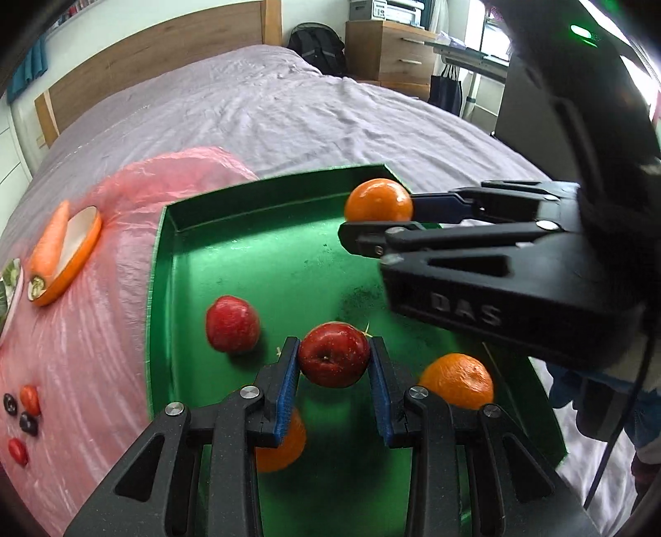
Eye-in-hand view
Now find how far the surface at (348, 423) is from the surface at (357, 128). Approximately 38.9 centimetres.
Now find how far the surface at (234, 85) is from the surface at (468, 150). Approximately 78.1 centimetres.
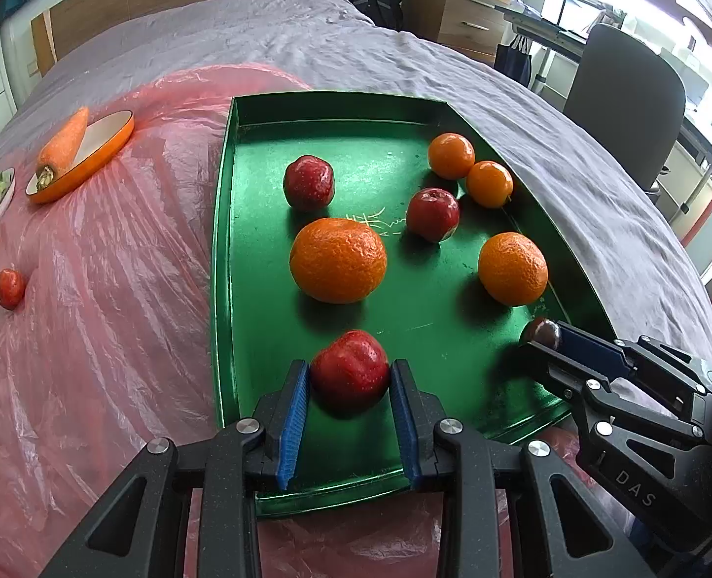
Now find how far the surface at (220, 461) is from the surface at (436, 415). Approximately 6.3 centimetres.
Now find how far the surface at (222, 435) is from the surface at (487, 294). Approximately 16.0 centimetres.
